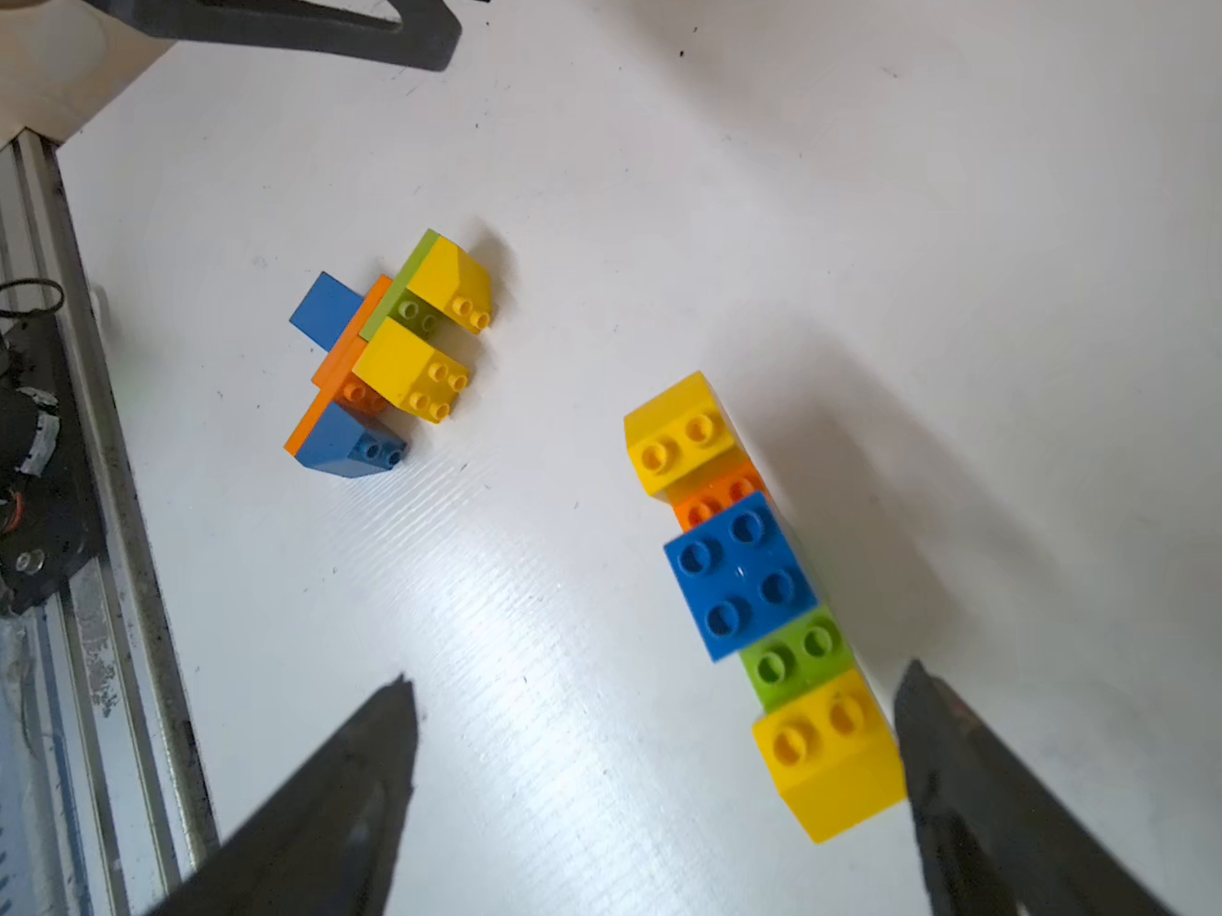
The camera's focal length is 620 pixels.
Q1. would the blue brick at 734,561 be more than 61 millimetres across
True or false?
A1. False.

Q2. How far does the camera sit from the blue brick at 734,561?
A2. 170 millimetres.

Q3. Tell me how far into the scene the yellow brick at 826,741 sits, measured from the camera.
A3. 160 millimetres.

